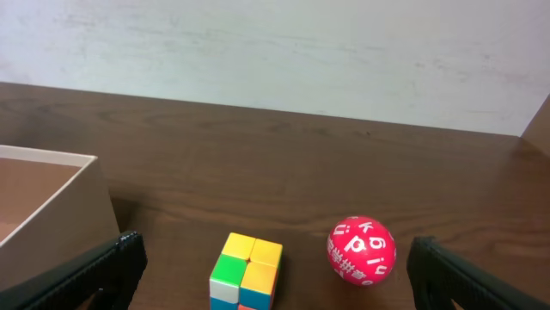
> How far from the camera would you say the surface at [143, 200] is? I need it in mm. Roughly is fine. Reply in plain English.
It's roughly 345 mm from the lens.
> How far from the camera would you say the surface at [161, 191] is? I need it in mm. Roughly is fine. Reply in plain English.
It's roughly 361 mm from the lens.
> How far from the camera would you say the surface at [474, 114] is? I need it in mm. Roughly is fine. Reply in plain English.
It's roughly 599 mm from the lens.
